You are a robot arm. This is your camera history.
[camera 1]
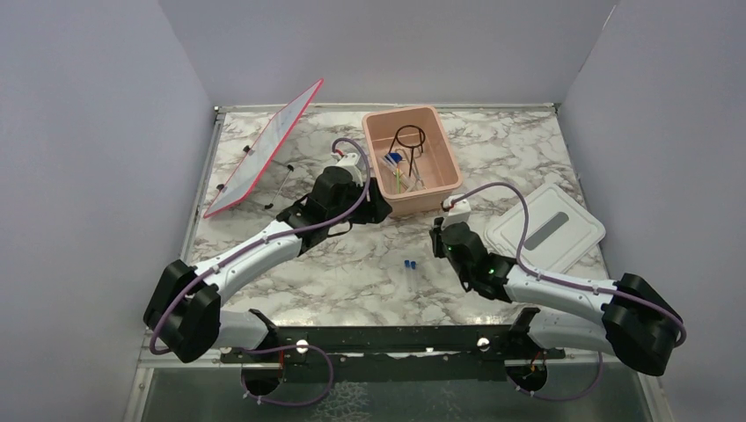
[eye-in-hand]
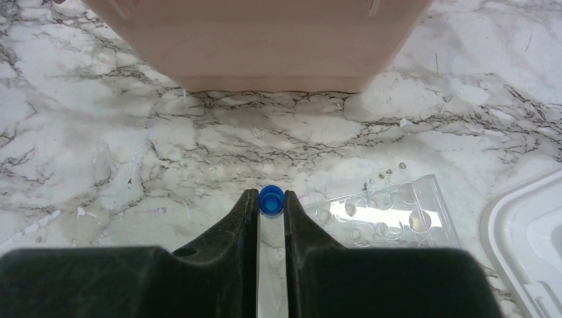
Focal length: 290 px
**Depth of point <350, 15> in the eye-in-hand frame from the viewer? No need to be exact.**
around 134 millimetres

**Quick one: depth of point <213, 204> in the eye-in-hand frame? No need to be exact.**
around 230 millimetres

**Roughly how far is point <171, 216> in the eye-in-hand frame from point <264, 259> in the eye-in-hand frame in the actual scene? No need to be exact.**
around 82 millimetres

